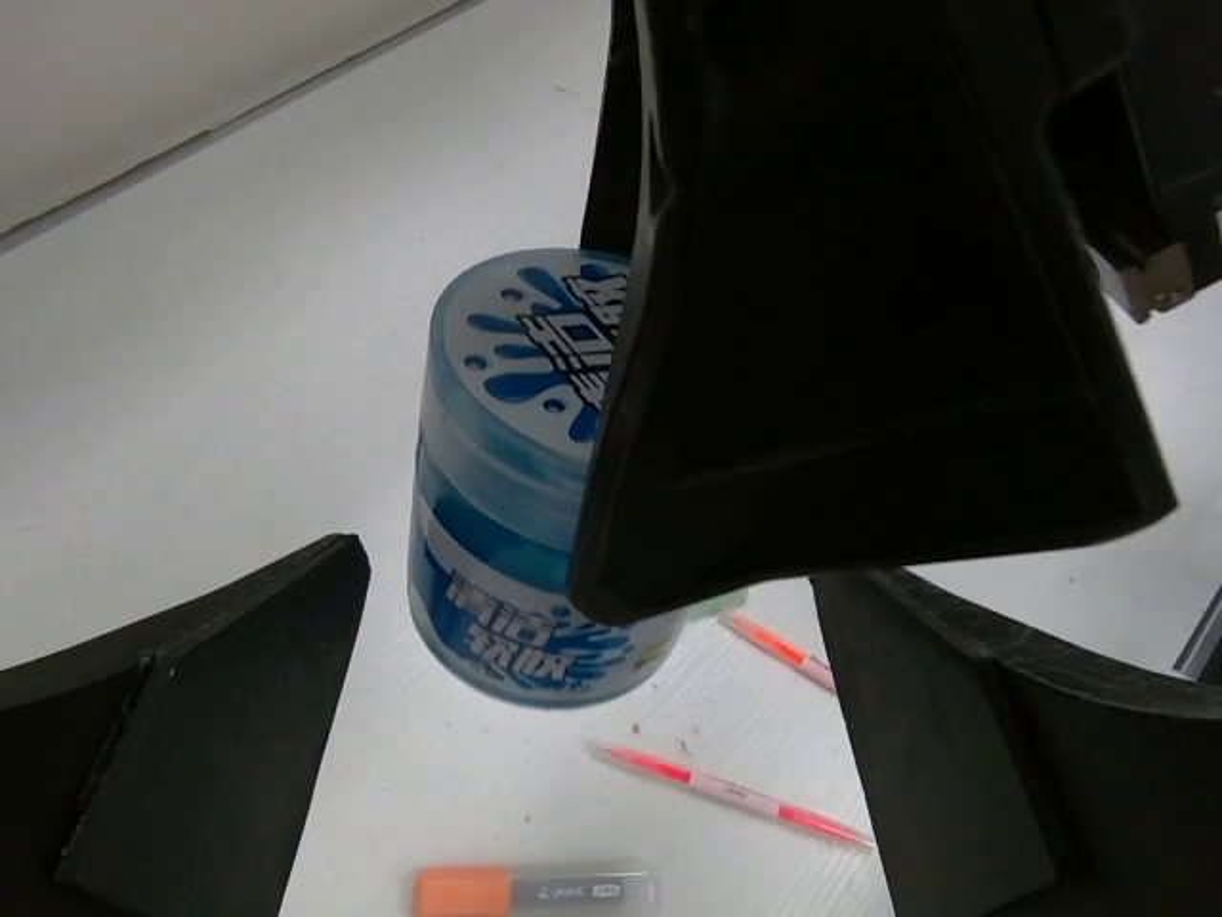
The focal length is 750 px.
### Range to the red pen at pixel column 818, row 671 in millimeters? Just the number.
413

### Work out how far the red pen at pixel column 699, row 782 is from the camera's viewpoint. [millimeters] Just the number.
382

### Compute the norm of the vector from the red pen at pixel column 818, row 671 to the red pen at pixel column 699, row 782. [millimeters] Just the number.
90

